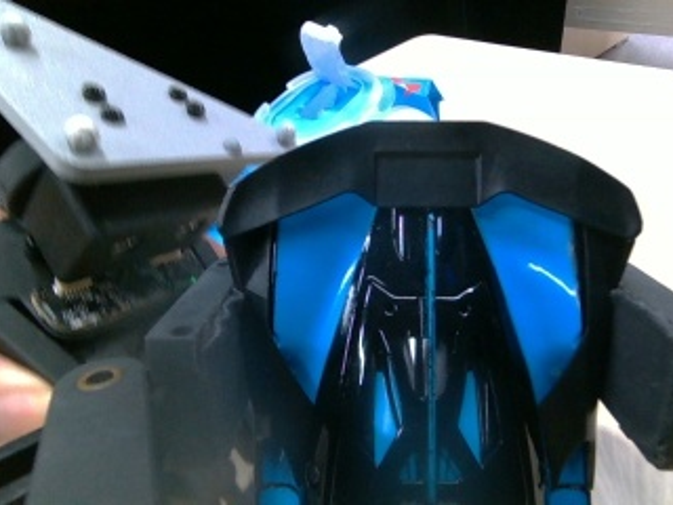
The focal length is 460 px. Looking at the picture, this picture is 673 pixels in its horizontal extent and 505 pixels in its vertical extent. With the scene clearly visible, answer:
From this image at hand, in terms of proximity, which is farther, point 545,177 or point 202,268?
point 202,268

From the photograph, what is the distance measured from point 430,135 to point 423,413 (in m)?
0.044

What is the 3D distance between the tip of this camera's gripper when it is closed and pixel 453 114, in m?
0.352

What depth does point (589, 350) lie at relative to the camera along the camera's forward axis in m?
0.071

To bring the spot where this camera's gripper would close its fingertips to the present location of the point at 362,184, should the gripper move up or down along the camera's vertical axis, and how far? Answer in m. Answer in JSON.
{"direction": "up", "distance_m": 0.017}

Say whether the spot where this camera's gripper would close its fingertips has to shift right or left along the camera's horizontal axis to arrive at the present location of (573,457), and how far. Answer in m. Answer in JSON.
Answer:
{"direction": "right", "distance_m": 0.021}

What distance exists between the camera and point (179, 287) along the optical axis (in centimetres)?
14.1

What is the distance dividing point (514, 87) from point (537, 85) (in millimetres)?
21

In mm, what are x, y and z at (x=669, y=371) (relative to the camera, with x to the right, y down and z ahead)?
(47, 17, 60)

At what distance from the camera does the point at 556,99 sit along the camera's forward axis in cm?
39.2

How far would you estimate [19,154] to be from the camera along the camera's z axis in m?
0.115

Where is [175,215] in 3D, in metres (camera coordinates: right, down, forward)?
(-0.038, -0.009, 0.112)

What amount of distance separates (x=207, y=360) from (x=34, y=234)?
8.1cm

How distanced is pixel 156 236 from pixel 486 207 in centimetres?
8.4

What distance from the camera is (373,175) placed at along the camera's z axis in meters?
0.069

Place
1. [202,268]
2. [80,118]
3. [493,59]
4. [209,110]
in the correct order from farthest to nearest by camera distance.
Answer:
1. [493,59]
2. [202,268]
3. [209,110]
4. [80,118]

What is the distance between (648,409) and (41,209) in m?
0.129

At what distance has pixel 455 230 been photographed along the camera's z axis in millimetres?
71

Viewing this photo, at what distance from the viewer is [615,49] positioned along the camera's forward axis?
166.3 cm

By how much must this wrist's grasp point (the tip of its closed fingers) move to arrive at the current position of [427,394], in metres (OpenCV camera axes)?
(-0.003, 0.016, -0.039)

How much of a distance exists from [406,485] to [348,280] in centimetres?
3.5

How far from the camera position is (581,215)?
0.222 ft

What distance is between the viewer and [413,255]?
0.072 metres

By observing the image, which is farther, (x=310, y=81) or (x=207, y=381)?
(x=310, y=81)

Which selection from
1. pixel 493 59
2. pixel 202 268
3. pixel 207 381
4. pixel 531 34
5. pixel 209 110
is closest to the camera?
pixel 207 381

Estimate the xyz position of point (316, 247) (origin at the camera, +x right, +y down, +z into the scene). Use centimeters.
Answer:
(-0.3, -0.1, 7.4)

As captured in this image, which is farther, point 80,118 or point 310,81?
point 310,81
